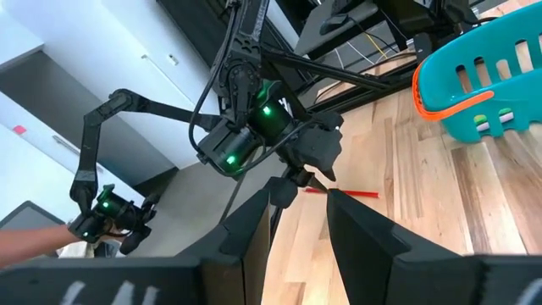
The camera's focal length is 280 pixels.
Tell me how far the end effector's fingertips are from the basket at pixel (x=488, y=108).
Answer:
36.1 centimeters
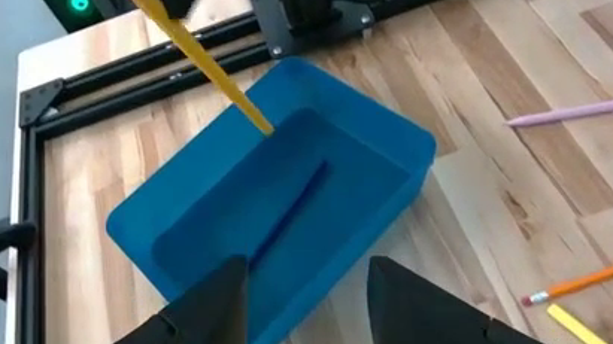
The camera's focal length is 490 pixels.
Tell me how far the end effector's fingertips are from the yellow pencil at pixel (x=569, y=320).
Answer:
35.5 centimeters
